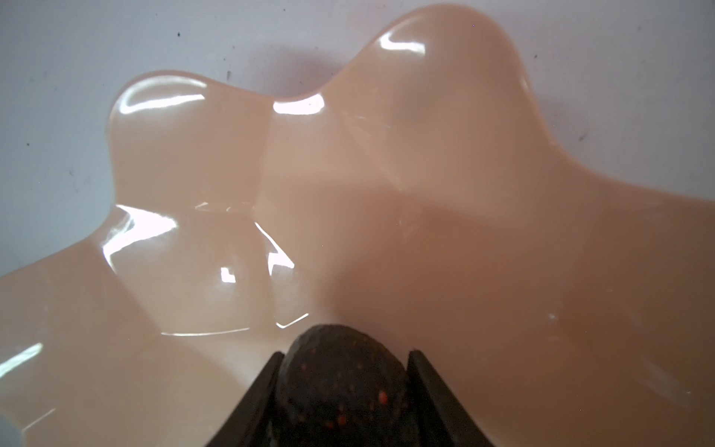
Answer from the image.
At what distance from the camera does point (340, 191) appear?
approximately 10 centimeters
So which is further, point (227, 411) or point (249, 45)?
point (249, 45)
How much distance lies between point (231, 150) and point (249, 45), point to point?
approximately 11 centimeters
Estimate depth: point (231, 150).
approximately 9 centimeters
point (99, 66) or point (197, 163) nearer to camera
point (197, 163)
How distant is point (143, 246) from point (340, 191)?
approximately 9 centimeters
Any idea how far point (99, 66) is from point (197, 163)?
approximately 18 centimeters
